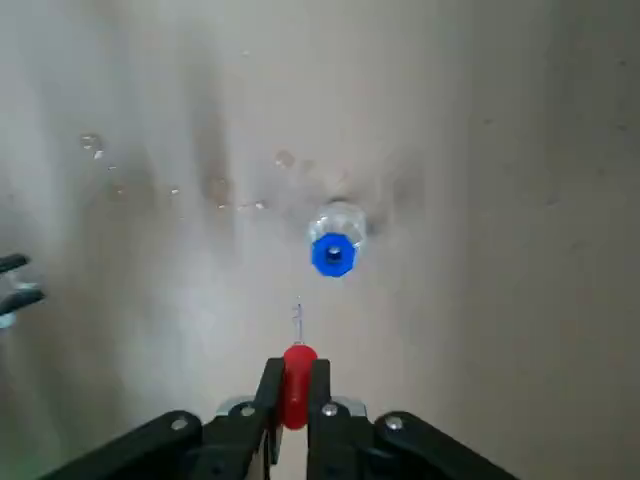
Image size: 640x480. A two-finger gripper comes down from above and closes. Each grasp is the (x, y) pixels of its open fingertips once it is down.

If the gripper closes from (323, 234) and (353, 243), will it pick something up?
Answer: No

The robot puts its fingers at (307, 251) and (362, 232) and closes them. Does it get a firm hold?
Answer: Yes

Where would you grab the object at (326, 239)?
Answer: [[305, 231], [370, 246]]

